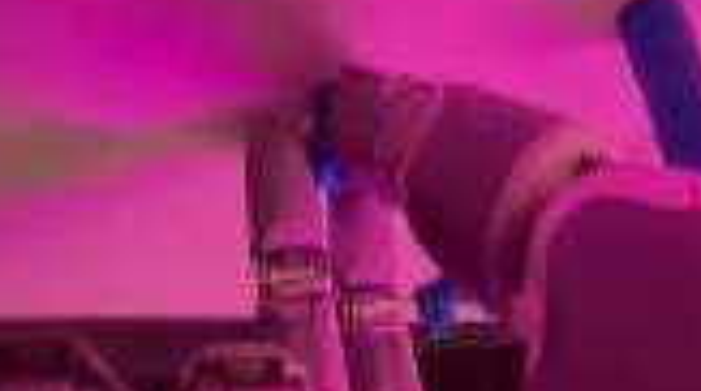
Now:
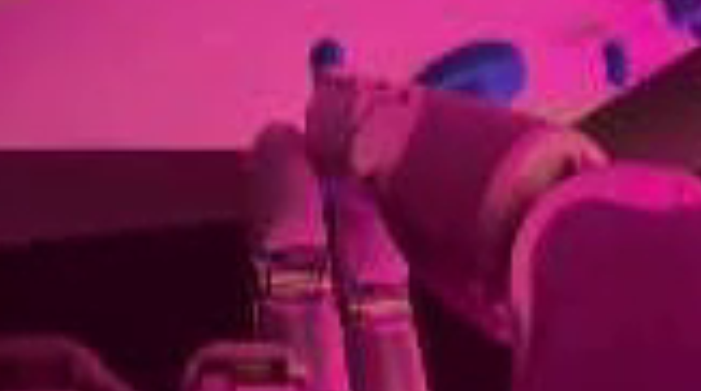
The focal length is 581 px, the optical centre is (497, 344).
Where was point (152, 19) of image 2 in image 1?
[200, 217]
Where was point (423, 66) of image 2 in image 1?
hidden
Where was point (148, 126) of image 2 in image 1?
[181, 303]
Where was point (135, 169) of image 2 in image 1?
[161, 332]
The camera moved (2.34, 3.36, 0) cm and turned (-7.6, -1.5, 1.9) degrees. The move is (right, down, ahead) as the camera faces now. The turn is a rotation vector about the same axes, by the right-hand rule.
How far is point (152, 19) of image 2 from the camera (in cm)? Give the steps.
In image 1: (200, 217)
Lens distortion: too large to triangulate
Depth by eye: about 14.9 cm
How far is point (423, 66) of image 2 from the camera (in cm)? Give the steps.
In image 1: hidden, so can't triangulate
Depth by eye: about 25.2 cm
